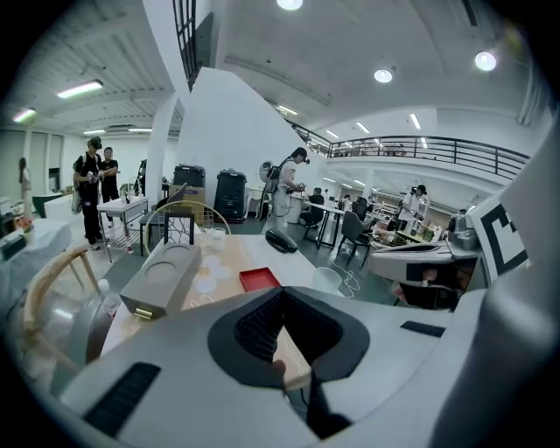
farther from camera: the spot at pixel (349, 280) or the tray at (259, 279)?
The spot at pixel (349, 280) is the more distant one.
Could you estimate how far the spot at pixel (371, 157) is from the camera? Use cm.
I'd estimate 389.9 centimetres.
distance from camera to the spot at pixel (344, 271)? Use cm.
It's 170.4 centimetres away.
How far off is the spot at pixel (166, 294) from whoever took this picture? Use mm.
191 millimetres, roughly.
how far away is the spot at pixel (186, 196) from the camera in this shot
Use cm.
That's 182.1 centimetres.
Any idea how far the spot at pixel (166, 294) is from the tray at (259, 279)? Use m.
That's roughly 0.256 metres.
